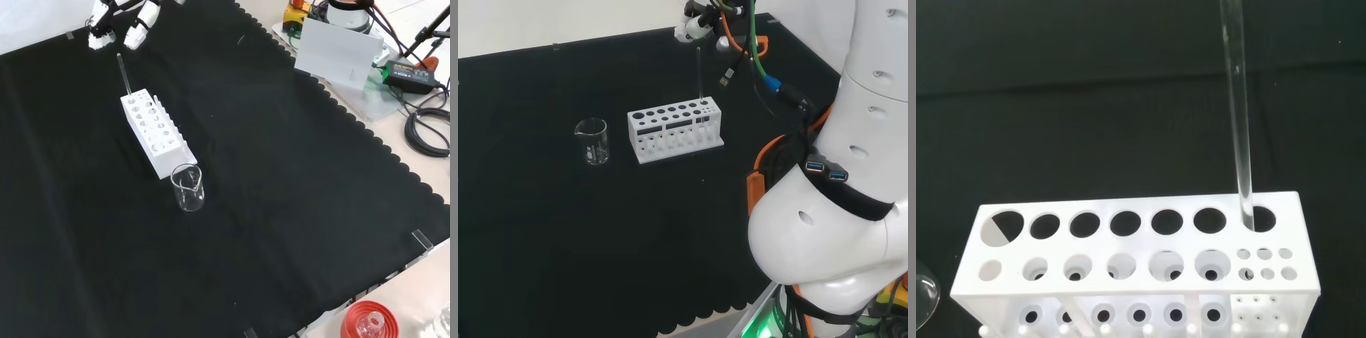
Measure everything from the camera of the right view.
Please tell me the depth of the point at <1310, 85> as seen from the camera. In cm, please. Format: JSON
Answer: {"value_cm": 46.8}
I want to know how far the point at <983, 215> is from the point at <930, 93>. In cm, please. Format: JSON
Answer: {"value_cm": 31.2}
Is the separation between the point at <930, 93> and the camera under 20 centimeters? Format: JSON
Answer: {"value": false}
